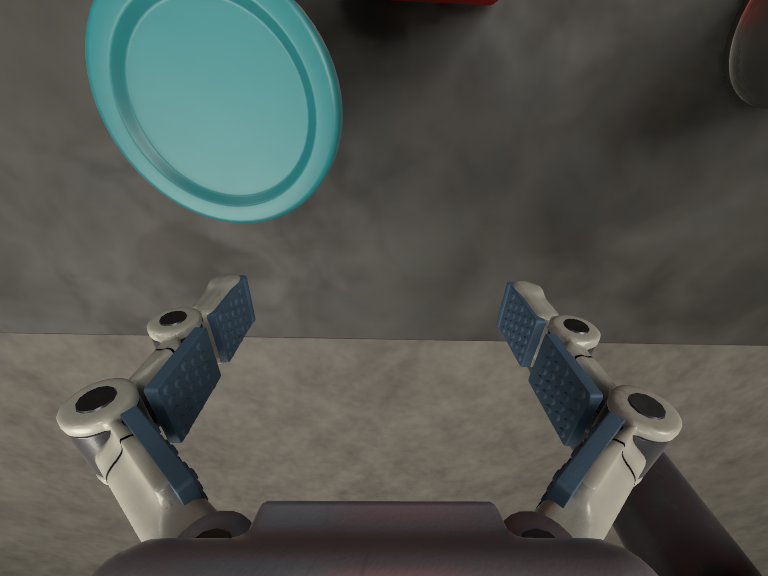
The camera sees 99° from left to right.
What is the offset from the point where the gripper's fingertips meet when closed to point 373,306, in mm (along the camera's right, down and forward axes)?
(-3, 6, 48)

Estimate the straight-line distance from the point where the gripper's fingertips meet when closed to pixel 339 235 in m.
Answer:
0.045

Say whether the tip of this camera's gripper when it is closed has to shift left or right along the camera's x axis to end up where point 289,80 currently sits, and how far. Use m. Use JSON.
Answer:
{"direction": "left", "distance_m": 0.017}

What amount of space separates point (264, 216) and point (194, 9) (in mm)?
41

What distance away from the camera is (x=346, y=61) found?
0.128 m

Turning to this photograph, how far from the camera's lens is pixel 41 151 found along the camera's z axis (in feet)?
0.469

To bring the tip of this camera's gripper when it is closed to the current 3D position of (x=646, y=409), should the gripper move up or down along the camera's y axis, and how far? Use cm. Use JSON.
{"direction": "down", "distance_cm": 2.5}

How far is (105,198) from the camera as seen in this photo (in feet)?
0.505

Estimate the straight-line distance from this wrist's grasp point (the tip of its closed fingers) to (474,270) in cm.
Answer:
6.5

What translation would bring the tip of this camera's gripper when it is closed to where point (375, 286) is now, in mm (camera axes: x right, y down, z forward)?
(-2, -6, 41)

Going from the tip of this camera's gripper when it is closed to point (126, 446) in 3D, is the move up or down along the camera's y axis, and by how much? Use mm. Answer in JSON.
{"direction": "down", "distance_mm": 28}

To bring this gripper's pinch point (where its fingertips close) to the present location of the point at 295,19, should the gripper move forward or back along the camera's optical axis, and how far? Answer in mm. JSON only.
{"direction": "back", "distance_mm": 77}

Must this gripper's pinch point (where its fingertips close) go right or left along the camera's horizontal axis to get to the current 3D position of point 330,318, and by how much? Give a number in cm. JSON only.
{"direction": "left", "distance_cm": 2.9}

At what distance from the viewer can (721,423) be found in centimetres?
160.3

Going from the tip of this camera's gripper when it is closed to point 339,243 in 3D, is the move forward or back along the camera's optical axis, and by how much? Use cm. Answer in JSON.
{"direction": "forward", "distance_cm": 2.7}

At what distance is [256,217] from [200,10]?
4.1 centimetres

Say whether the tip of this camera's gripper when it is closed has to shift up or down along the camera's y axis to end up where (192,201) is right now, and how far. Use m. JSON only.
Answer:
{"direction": "up", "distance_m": 0.026}

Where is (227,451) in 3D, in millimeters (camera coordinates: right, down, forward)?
(-799, 834, 1661)

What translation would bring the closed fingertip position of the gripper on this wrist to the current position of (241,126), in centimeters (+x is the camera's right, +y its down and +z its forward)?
(-3.0, -4.1, -6.6)

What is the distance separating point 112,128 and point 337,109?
50 mm
